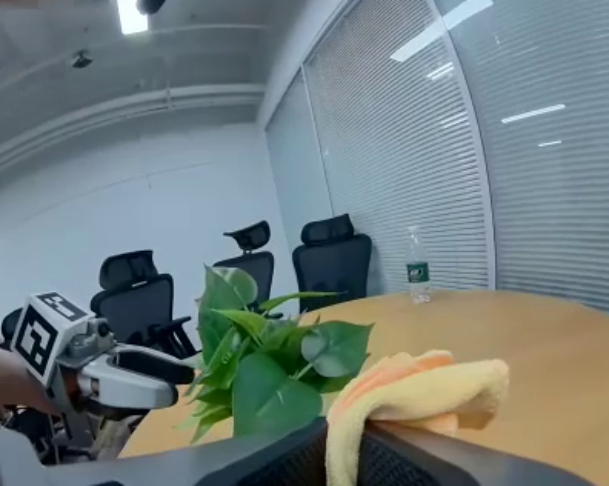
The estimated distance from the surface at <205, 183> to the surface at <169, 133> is 0.8 meters.
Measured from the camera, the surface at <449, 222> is 0.9 meters away.
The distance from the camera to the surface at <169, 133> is 2.6 meters.
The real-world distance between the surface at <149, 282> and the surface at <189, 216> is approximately 1.5 meters.
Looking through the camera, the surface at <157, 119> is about 2.6 meters away.
